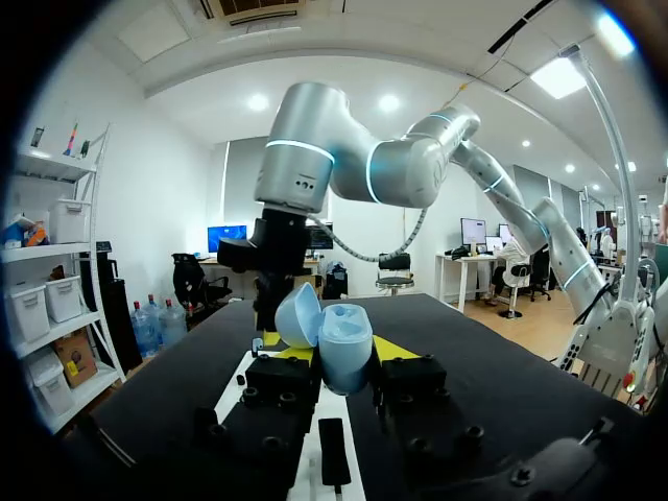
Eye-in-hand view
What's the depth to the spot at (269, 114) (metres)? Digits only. 2.122
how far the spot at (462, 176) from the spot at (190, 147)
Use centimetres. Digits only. 381.9
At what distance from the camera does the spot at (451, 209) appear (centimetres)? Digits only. 275.4
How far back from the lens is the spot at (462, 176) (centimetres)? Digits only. 274.8
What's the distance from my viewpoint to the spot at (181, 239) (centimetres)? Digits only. 214.9
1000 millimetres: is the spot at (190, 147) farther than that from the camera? Yes
